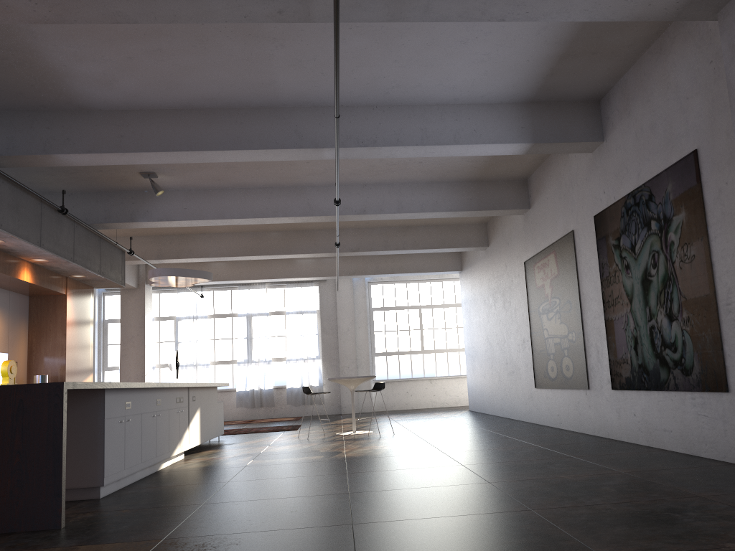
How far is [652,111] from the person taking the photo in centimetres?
633

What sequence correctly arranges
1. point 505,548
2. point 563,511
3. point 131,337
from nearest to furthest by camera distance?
point 505,548 < point 563,511 < point 131,337

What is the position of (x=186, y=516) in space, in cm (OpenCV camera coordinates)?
(-142, 156, 436)

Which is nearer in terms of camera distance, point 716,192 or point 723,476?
point 723,476

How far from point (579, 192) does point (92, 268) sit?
7.13 meters

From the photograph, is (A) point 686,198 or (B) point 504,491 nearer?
(B) point 504,491

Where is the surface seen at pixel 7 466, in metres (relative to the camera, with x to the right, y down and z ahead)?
(-2.57, 1.18, 4.22)

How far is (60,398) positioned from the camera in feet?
14.1

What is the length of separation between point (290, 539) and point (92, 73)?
500 centimetres

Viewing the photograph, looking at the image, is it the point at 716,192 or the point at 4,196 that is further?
the point at 4,196

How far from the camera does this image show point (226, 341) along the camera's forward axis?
18.0 meters

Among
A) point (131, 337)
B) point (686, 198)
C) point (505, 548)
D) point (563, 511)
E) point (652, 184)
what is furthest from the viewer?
point (131, 337)

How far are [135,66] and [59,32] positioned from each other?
2.45ft

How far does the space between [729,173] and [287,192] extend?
6.59m

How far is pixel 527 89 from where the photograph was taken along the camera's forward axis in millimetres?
7092

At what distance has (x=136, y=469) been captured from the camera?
6136 millimetres

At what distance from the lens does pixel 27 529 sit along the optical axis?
4.17 meters

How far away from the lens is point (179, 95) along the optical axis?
22.1 feet

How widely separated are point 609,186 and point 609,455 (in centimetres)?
310

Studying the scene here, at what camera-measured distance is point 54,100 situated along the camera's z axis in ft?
22.0

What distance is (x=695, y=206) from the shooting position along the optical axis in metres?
5.64

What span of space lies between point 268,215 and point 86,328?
362 cm

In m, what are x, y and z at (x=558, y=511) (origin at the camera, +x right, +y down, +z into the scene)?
(0.99, 1.34, 3.83)
